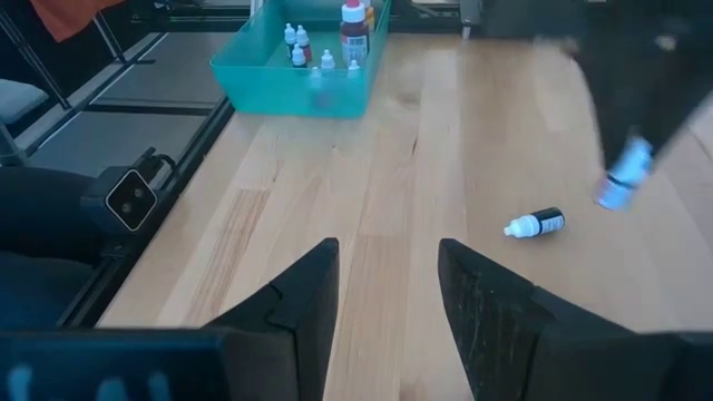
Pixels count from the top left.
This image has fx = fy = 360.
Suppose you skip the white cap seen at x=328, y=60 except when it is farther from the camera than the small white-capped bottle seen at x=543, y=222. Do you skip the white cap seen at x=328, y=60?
No
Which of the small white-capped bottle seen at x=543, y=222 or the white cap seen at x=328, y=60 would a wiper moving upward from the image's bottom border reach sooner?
The small white-capped bottle
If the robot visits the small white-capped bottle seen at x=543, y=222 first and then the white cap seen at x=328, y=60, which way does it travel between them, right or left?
Left
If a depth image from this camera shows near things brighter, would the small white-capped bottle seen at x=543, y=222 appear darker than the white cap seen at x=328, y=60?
No
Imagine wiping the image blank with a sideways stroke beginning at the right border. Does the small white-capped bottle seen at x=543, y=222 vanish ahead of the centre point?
Yes
